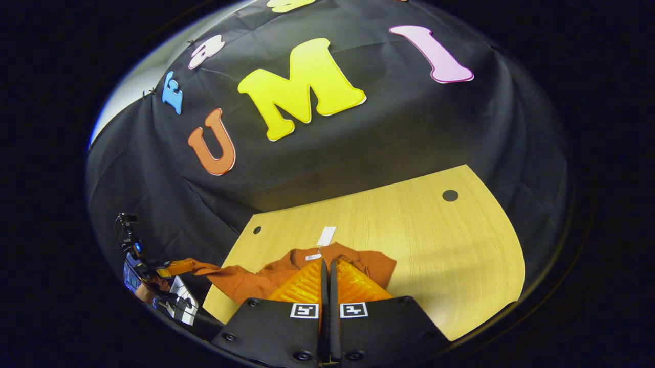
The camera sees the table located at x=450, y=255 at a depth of 0.300 m.
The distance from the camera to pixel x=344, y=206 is 0.666 m.
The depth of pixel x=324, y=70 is 0.359 m.
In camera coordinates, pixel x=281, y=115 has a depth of 0.480 m.
